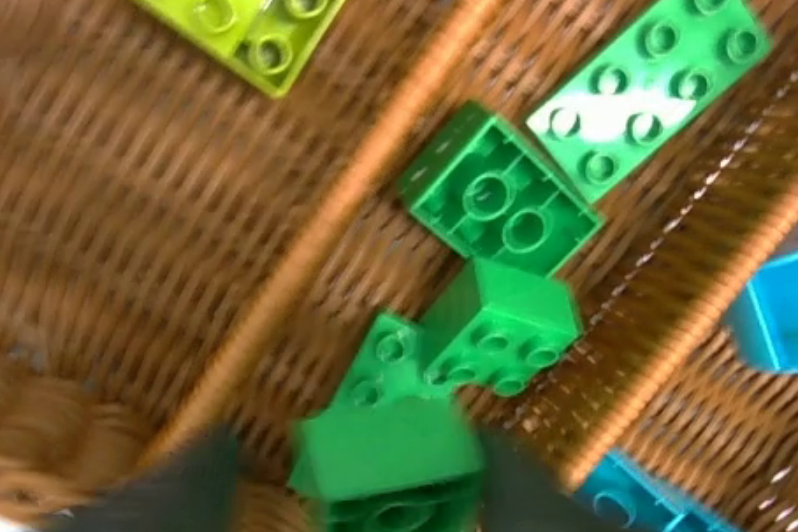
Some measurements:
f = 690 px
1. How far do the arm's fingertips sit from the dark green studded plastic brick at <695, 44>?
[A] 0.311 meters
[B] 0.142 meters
[B] 0.142 meters
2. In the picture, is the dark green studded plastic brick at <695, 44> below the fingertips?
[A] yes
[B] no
[B] no
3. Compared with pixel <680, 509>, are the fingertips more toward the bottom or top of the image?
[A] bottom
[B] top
[B] top
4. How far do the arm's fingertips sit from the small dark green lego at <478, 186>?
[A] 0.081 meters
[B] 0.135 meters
[A] 0.081 meters
